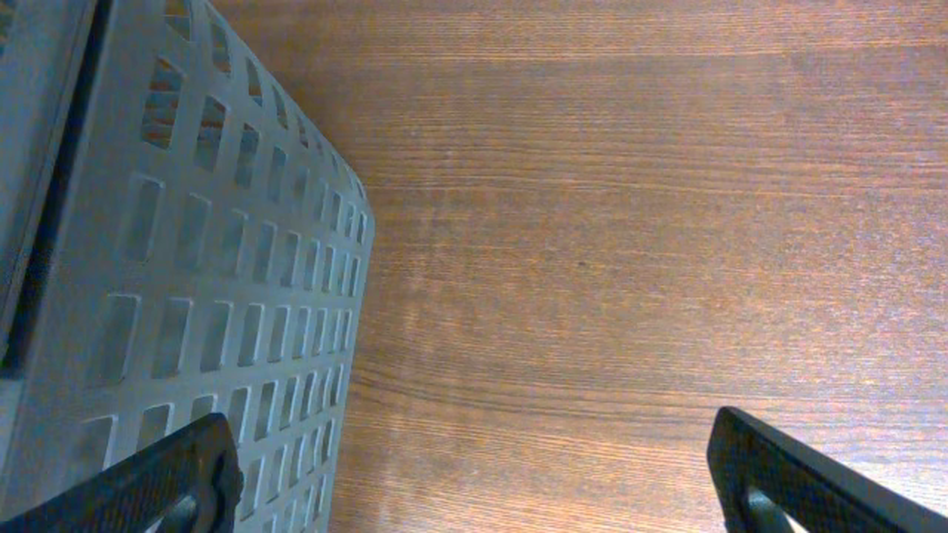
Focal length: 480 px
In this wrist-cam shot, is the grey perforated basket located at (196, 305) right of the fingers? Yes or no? no
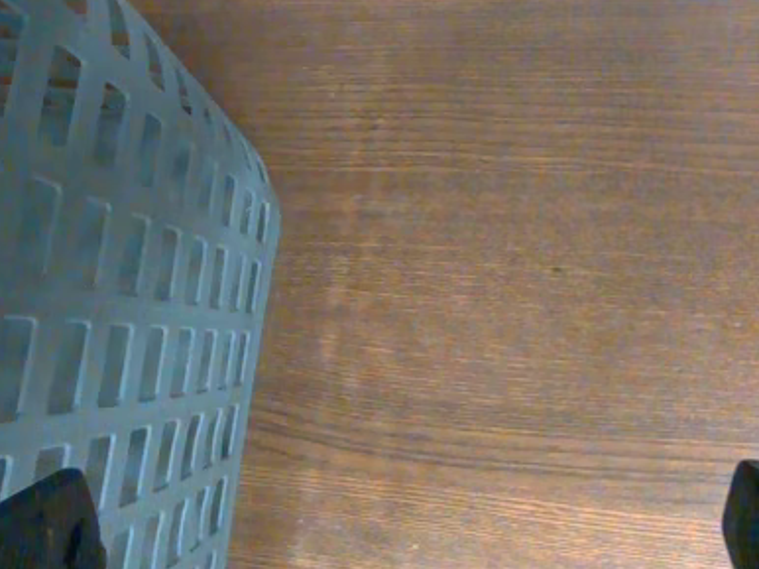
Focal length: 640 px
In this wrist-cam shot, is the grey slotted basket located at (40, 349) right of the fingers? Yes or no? no
